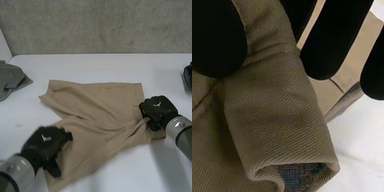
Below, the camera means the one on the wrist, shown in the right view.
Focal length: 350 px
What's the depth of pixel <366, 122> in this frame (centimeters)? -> 26 centimeters
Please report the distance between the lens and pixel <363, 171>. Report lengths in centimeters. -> 22 centimeters
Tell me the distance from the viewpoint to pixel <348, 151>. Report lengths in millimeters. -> 228 millimeters
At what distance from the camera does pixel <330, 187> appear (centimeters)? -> 20 centimeters
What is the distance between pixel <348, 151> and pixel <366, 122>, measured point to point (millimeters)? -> 43 millimeters
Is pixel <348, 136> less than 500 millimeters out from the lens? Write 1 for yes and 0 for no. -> 1
